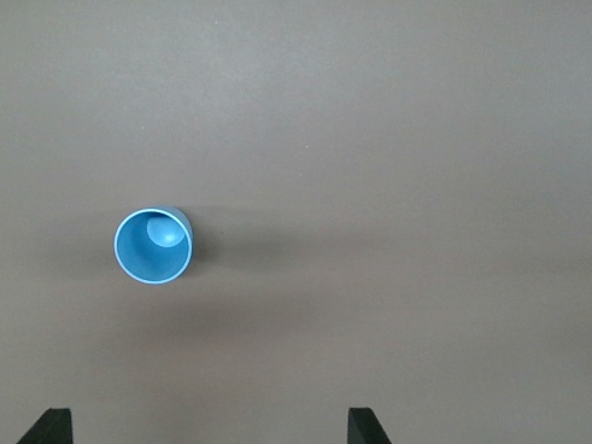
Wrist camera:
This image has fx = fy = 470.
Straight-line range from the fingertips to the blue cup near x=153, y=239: 43cm.
